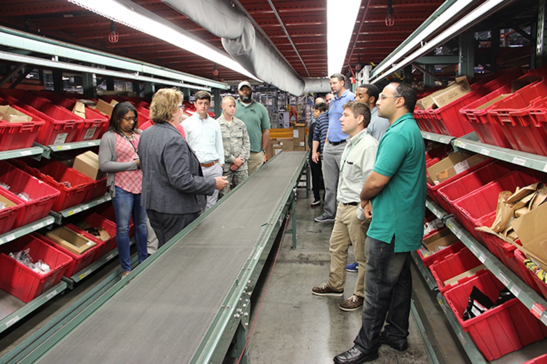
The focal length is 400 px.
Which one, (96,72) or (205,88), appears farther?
(205,88)

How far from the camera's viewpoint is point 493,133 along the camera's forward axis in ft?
6.98

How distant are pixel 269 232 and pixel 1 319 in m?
1.97

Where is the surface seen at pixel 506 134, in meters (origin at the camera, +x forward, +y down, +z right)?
(1.97, -0.24, 1.16)

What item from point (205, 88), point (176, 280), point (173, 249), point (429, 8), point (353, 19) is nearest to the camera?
point (176, 280)

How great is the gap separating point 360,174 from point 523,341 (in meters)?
1.40

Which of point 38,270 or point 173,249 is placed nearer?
point 173,249

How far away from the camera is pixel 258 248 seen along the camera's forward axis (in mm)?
2299

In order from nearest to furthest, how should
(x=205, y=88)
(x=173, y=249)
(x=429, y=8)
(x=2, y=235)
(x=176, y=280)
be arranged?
(x=176, y=280) → (x=173, y=249) → (x=2, y=235) → (x=429, y=8) → (x=205, y=88)

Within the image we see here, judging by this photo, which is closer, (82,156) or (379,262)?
(379,262)

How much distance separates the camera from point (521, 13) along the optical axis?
4.43 meters

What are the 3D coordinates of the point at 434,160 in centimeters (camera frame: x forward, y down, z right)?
(359, -19, 146)

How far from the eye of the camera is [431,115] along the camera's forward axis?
3166 millimetres

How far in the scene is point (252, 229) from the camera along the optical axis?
264cm

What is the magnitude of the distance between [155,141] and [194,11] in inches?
33.1

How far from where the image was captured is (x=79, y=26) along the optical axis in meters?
4.30

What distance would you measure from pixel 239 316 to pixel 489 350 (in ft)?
4.63

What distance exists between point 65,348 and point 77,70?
8.58ft

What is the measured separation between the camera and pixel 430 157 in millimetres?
3881

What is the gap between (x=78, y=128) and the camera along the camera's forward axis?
3.48m

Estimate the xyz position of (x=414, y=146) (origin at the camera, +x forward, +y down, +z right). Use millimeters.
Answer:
(2197, -198, 779)

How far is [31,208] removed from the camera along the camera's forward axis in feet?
9.64

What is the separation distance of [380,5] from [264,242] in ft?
10.0
